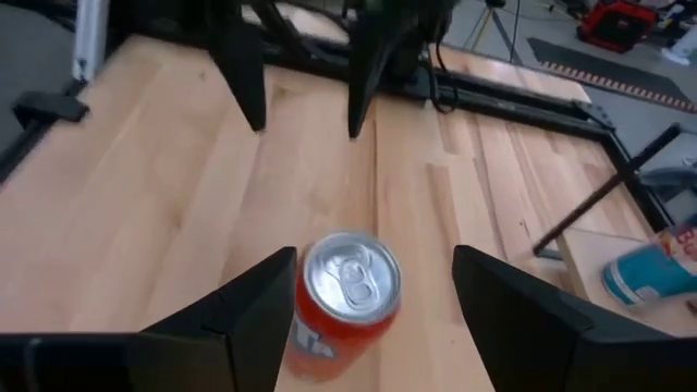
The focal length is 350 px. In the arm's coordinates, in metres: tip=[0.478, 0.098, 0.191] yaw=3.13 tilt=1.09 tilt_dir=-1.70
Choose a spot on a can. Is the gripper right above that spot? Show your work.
Can: at (649, 276)
Spot straight below the gripper: below the picture
Offset right in the picture ≈ 0.276 m
Offset up in the picture ≈ 0.085 m
Picture right, in the arm's axes = (cos(yaw), sin(yaw)) = (cos(3.13), sin(3.13)) = (-1.000, 0.012)
Picture up, in the arm's axes = (-sin(yaw), cos(yaw)) = (-0.012, -1.000)
Move = offset right × picture right + offset up × picture up = 0.276 × (-1.000, 0.012) + 0.085 × (-0.012, -1.000) = (-0.277, -0.082) m
Target = tip + move = (0.478, 0.098) + (-0.277, -0.082) = (0.201, 0.016) m
Length of the move = √((-0.277)² + (-0.082)²) = 0.289 m
Lined up (within 0.02 m)? 0.289 ≥ 0.02, so no
